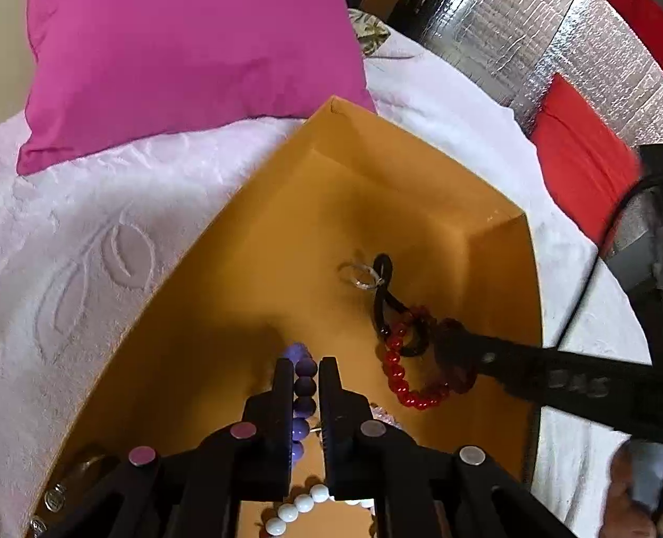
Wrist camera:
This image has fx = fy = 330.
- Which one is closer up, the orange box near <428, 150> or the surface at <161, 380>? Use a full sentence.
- Looking at the orange box near <428, 150> and the surface at <161, 380>, what sits nearer the lens is the surface at <161, 380>.
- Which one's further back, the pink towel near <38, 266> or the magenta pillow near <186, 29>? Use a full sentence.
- Between the pink towel near <38, 266> and the magenta pillow near <186, 29>, the one lying at greater depth is the magenta pillow.
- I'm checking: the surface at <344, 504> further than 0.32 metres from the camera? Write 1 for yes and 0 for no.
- 0
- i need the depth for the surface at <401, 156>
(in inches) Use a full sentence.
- Measured from the camera, the surface at <401, 156> is 10.3 inches away.
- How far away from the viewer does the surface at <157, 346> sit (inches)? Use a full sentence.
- From the lens, the surface at <157, 346> is about 4.9 inches away.
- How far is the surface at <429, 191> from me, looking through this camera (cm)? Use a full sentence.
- From the viewpoint of this photo, the surface at <429, 191> is 27.8 centimetres away.
